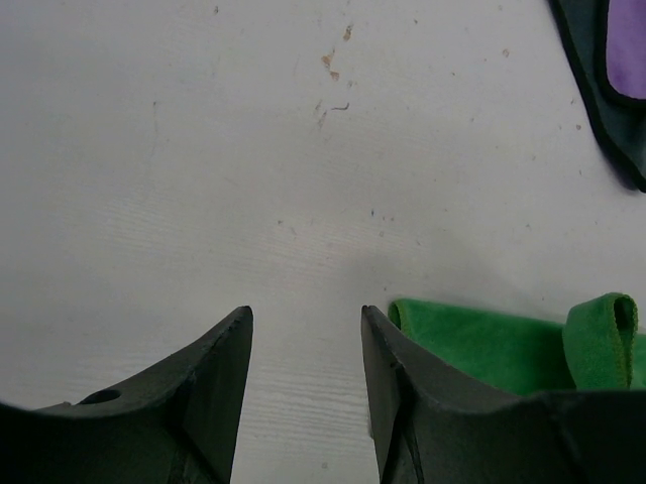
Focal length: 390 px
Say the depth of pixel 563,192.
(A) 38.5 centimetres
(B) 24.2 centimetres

(A)

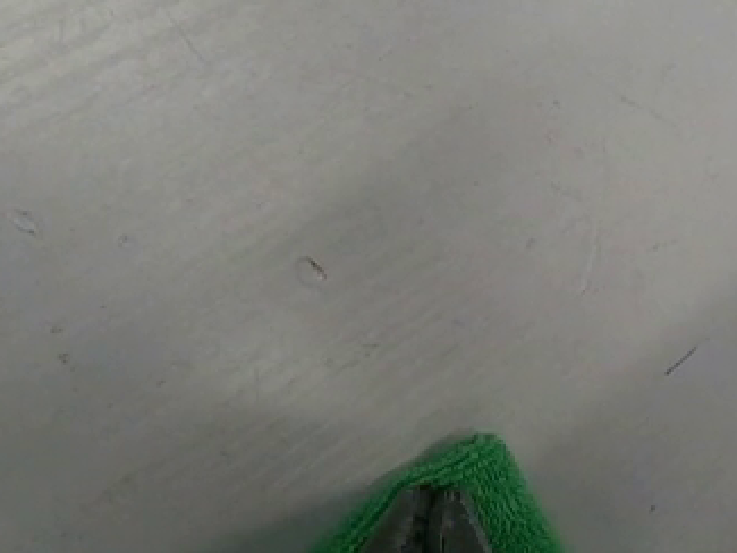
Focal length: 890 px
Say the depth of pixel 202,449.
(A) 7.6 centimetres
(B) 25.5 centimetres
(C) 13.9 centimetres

(C)

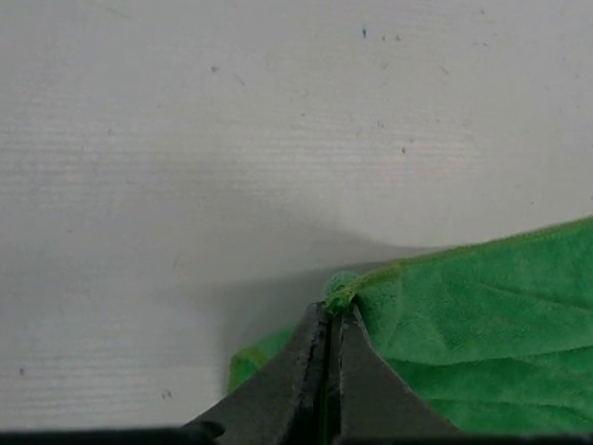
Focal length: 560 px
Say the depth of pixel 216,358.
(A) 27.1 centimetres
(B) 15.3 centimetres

(A)

